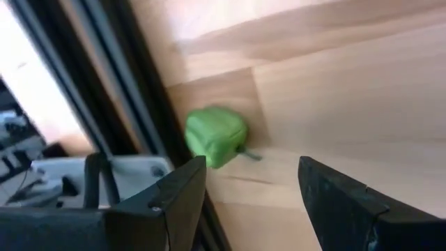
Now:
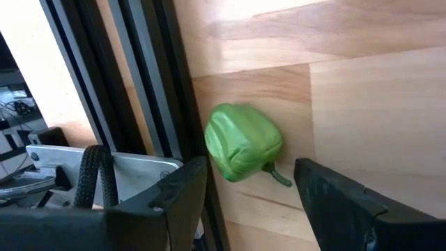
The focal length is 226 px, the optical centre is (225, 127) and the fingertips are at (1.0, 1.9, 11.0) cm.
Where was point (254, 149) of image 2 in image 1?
[222, 137]
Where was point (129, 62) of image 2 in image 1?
[111, 80]
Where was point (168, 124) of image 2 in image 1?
[151, 127]
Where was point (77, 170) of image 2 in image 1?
[80, 177]
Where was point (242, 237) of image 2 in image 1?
[230, 214]
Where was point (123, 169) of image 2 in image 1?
[120, 170]
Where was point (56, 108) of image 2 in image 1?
[52, 124]
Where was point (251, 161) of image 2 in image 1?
[223, 147]
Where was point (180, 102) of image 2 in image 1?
[158, 108]
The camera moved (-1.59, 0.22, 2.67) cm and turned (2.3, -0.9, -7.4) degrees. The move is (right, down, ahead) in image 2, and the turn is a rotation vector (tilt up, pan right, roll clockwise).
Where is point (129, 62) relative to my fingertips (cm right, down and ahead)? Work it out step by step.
Same point in image 1: (111, 80)
Lens distortion: small
With the camera's turn undone = (111, 80) rotated by (-2.3, 0.9, 7.4) degrees = (123, 76)
Disparity in y = 76 - 62 = 14 px
Pixels from centre = 76 - 127 = -51 px
Depth = (focal length * move down - pixels from centre * move ahead) / disparity = (226 * 0.22 - (-51) * 2.67) / 14 = (49.72 - (-136.17)) / 14 = 185.89 / 14 = 13.3 cm
Right of the camera = (x - centre x) * depth / focal length = (129 - 225) * 13.3 / 226 = -5.6 cm
Down from the camera = (y - centre y) * depth / focal length = (62 - 127) * 13.3 / 226 = -3.8 cm
Offset = (right, down, depth) - fingertips = (-5.6, -3.8, 13.3) - (1.0, 1.9, 11.0) = (-6.6, -5.7, 2.3) cm
Between the fingers? no
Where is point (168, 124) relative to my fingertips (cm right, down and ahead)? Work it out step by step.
Same point in image 1: (151, 127)
Lens distortion: small
With the camera's turn undone = (151, 127) rotated by (-2.3, 0.9, 7.4) degrees = (155, 127)
Disparity in x = 155 - 168 = -13 px
Pixels from centre = 155 - 225 = -70 px
Depth = (focal length * move right - pixels from centre * move ahead) / disparity = (226 * (-1.59) - (-70) * 2.67) / (-13) = (-359.34 - (-186.9)) / (-13) = -172.44 / (-13) = 13.3 cm
Right of the camera = (x - centre x) * depth / focal length = (168 - 225) * 13.3 / 226 = -3.4 cm
Down from the camera = (y - centre y) * depth / focal length = (124 - 127) * 13.3 / 226 = -0.2 cm
Offset = (right, down, depth) - fingertips = (-3.4, -0.2, 13.3) - (1.0, 1.9, 11.0) = (-4.4, -2.1, 2.3) cm
Between the fingers? no
